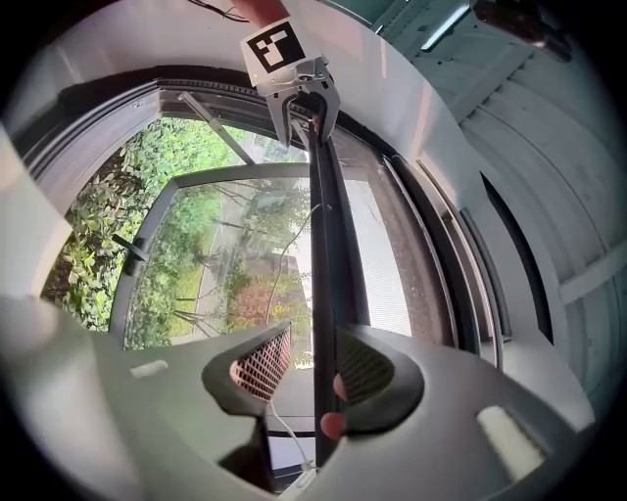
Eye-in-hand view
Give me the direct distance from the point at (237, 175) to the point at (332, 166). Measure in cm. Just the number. 43.2
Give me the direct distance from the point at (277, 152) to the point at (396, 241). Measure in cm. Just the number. 45.2
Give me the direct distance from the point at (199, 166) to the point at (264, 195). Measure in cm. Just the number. 68.8
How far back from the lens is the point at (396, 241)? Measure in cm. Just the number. 35.7
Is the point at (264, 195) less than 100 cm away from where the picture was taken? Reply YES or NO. YES
